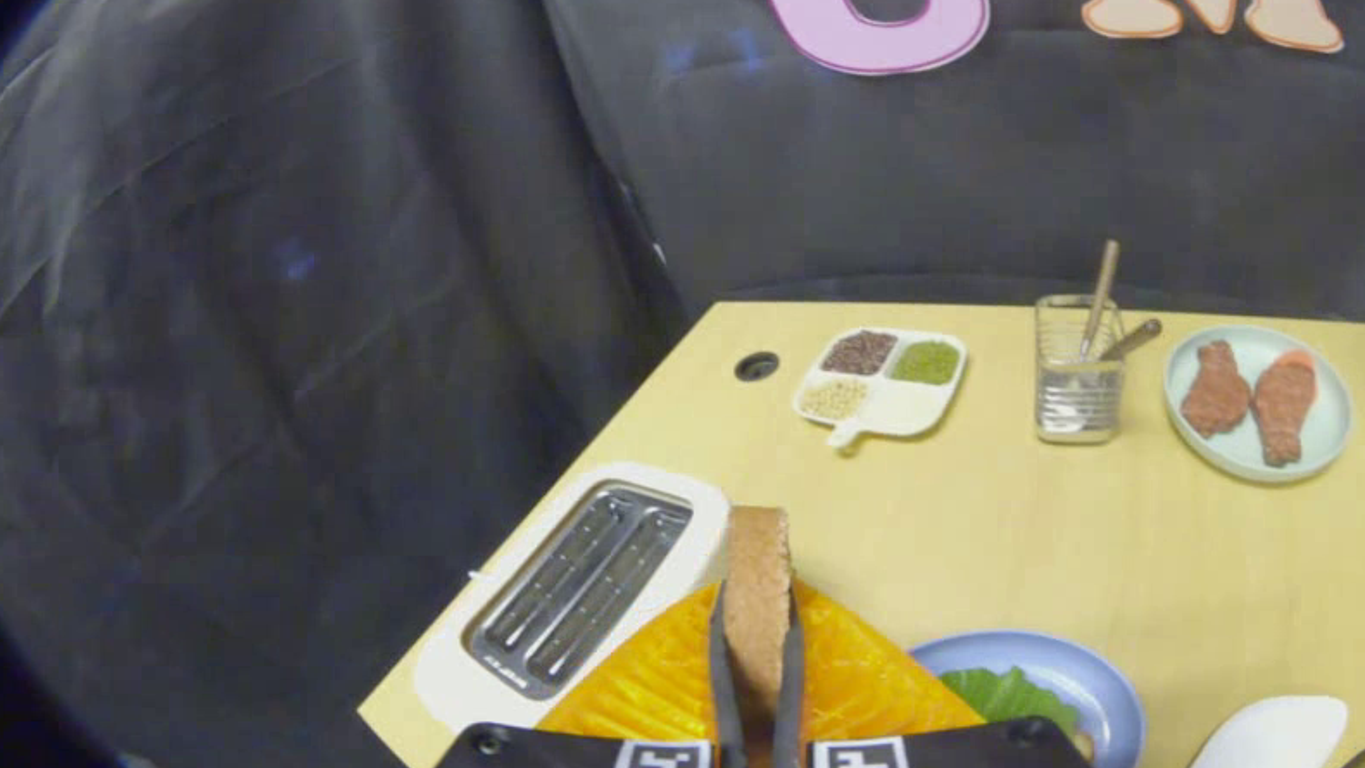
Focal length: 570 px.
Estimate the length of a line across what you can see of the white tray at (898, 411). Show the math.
Real size ≈ 15.9 cm
Edge pixels: (798, 387), (956, 387)
Apparent size = 956 - 798 = 158 px
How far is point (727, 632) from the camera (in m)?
0.110
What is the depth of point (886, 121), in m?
0.620
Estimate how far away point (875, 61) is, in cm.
56.7
